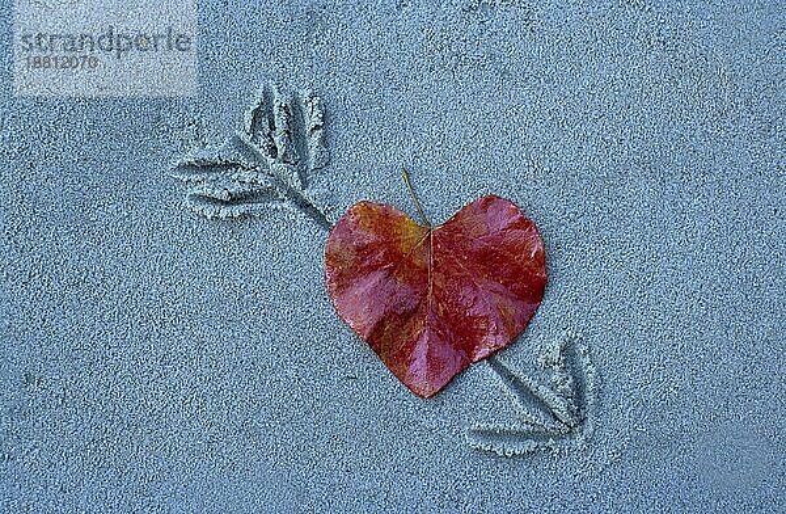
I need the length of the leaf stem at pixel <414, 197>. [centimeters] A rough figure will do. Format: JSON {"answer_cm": 3}
